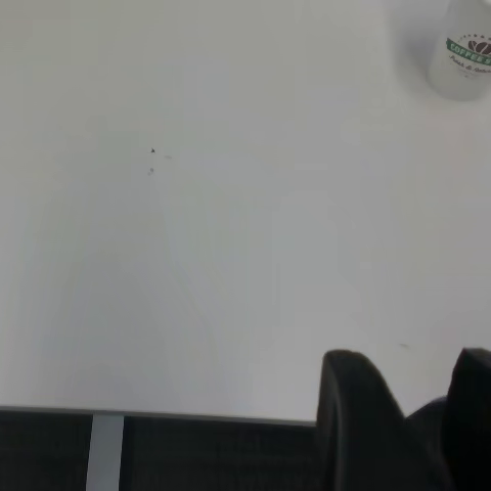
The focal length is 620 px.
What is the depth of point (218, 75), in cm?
60.5
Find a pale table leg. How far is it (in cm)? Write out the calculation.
Position in the image: (103, 471)
Edges: (89, 452), (120, 454)
Size in pixels = √((120 - 89)² + (454 - 452)²) = 31 px
True size ≈ 5.6 cm
Distance from the camera = focal length × true size / size in pixels = 620 × 5.6 / 31 = 112.0 cm
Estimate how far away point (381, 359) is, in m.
0.480
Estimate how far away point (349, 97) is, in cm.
59.4
